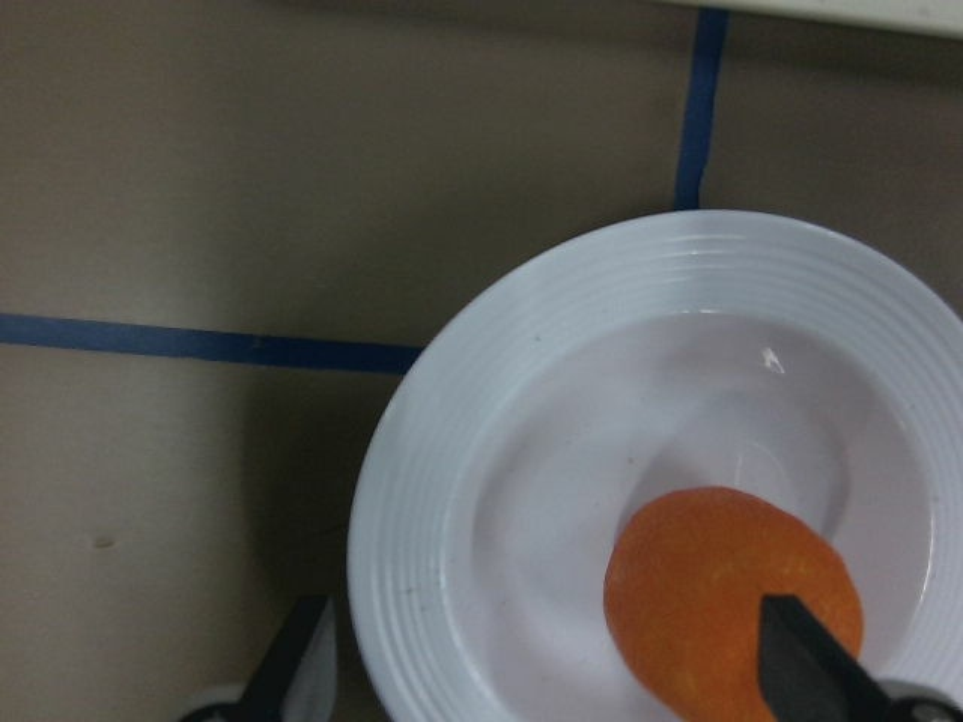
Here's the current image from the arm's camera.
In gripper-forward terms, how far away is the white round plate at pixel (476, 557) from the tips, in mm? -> roughly 94 millimetres
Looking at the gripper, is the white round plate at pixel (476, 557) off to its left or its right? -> left
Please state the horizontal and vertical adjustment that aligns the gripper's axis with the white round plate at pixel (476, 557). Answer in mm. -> left: 17 millimetres / down: 25 millimetres
